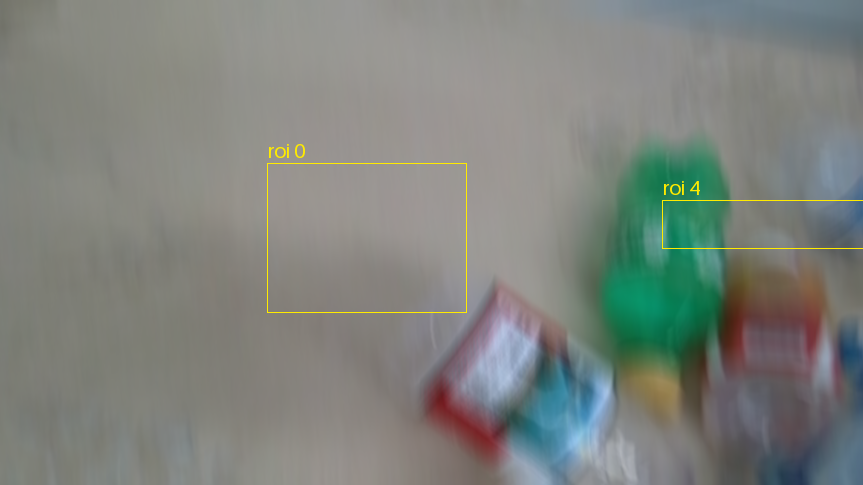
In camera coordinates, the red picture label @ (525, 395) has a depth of 236 millimetres.
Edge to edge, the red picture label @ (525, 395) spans 63 millimetres.
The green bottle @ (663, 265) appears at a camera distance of 294 millimetres.
